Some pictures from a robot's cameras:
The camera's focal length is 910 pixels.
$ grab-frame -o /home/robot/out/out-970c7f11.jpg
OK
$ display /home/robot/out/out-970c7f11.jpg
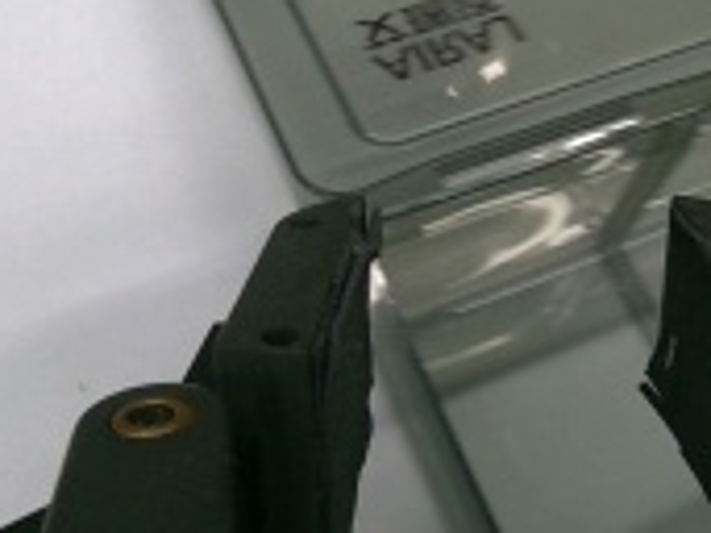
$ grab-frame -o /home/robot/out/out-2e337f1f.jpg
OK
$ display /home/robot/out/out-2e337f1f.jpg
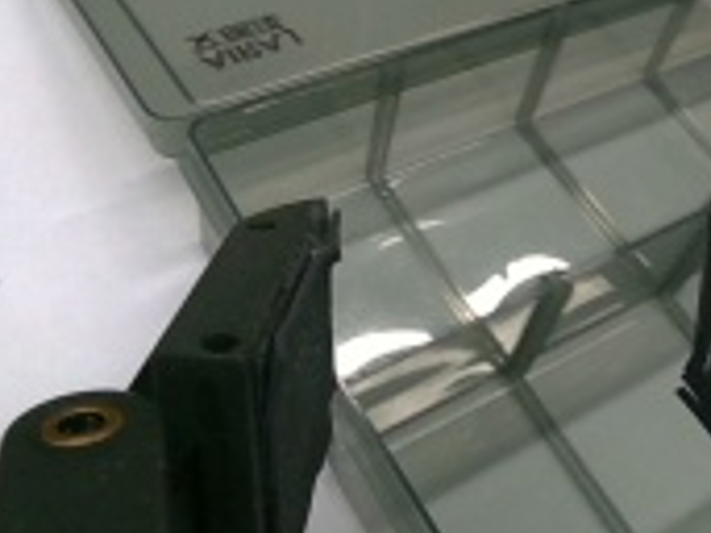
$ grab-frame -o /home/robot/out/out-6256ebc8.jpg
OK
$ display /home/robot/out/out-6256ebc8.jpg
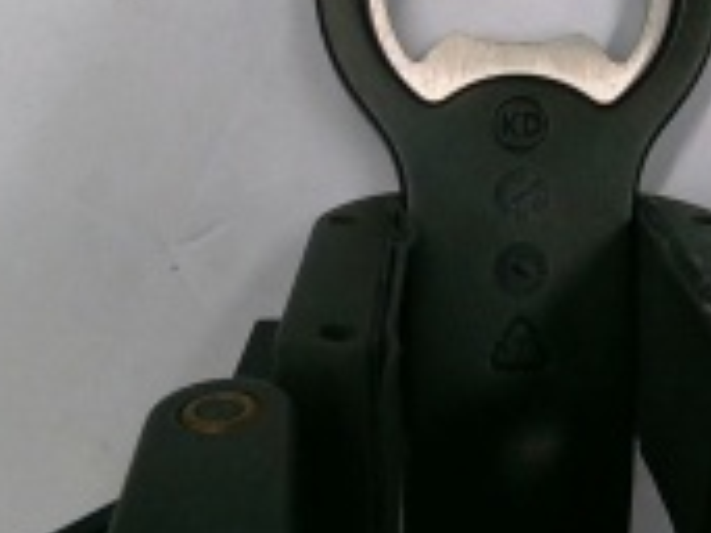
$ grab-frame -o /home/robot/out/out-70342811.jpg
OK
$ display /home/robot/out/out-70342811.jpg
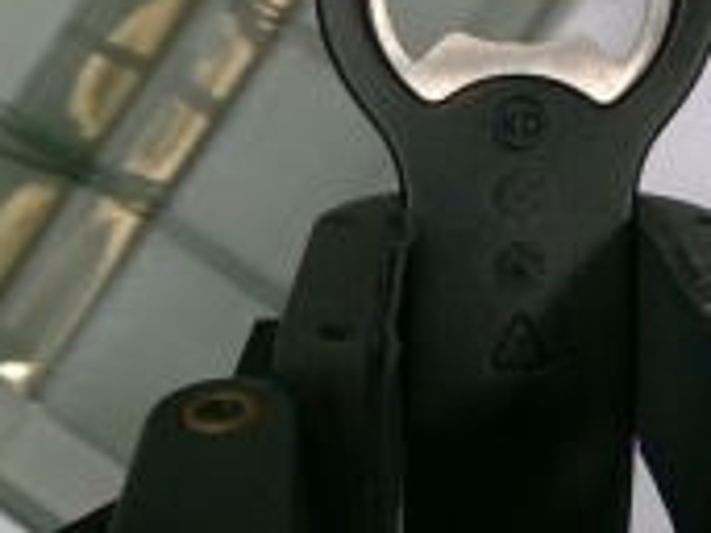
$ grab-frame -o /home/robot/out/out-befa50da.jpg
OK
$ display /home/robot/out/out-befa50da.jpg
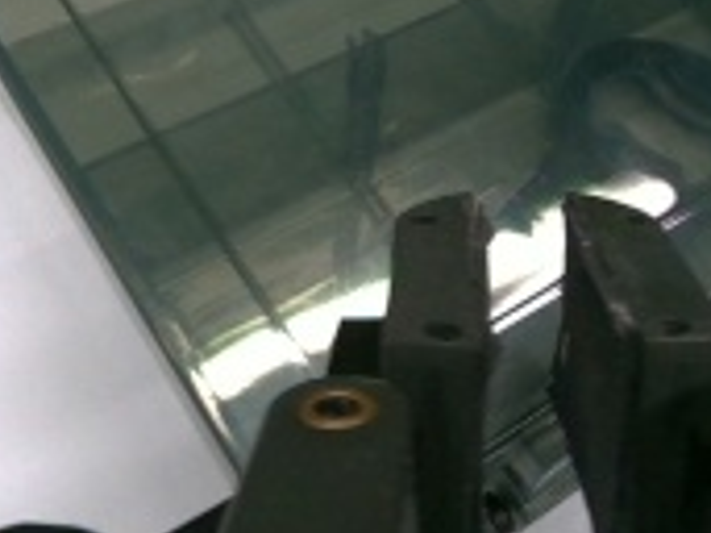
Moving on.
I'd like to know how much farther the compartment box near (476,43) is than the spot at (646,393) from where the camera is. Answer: 9.6 cm
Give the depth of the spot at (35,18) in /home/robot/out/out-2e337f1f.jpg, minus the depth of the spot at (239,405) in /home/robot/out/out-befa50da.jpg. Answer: 9.5 cm
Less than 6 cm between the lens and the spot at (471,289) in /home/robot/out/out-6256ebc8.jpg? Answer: no
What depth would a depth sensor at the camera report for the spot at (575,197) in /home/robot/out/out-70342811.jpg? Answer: 9.1 cm
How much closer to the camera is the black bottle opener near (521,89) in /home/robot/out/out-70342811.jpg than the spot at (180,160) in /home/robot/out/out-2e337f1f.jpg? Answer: 9.7 cm
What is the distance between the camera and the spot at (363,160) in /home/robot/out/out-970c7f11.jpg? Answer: 14.9 cm
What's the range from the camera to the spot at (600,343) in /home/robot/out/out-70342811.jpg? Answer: 9.1 cm
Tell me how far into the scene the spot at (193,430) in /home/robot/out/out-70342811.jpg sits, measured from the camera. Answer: 6.9 cm
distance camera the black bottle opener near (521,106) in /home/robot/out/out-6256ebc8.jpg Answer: 9.2 cm
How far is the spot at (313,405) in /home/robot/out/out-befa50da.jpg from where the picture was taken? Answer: 6.9 cm
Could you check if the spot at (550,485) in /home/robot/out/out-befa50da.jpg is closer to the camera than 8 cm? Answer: no
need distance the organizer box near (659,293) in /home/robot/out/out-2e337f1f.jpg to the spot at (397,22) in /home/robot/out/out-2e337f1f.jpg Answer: 10.9 cm
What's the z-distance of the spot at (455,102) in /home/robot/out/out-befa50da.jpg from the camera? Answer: 18.0 cm
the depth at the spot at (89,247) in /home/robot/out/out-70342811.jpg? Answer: 19.4 cm
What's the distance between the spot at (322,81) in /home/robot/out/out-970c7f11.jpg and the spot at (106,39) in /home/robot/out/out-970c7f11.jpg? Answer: 4.3 cm
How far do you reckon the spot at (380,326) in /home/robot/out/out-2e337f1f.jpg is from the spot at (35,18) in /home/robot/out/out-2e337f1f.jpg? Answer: 12.9 cm
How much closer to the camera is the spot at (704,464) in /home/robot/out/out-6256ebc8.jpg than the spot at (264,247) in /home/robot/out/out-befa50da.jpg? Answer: 9.8 cm
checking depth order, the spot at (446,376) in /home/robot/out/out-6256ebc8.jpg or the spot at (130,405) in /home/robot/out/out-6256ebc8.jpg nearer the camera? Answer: the spot at (446,376) in /home/robot/out/out-6256ebc8.jpg
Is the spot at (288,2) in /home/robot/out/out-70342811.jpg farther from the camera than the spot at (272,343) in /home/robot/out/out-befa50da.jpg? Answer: yes
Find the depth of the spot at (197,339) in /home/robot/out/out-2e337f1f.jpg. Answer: 7.6 cm
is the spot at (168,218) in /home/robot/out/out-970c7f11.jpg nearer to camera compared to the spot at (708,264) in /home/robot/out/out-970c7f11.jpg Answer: no
